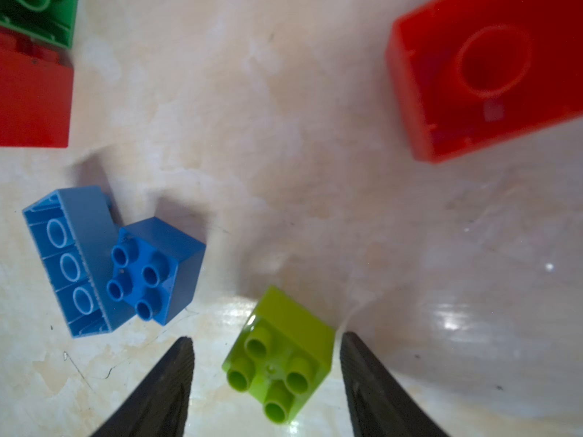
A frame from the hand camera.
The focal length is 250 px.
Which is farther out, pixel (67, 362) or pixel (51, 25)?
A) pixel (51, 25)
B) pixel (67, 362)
B
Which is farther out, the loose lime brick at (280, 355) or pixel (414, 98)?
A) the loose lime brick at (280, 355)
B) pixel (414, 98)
A
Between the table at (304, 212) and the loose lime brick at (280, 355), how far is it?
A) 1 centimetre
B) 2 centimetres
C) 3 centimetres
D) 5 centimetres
D
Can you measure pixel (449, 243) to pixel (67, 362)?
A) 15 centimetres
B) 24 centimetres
B
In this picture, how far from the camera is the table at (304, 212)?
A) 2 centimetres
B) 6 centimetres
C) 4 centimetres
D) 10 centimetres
D
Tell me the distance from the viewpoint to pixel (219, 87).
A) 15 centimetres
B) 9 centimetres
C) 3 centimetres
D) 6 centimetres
B
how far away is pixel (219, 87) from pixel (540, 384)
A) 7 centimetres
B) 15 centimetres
B
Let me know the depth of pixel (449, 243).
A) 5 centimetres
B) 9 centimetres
B
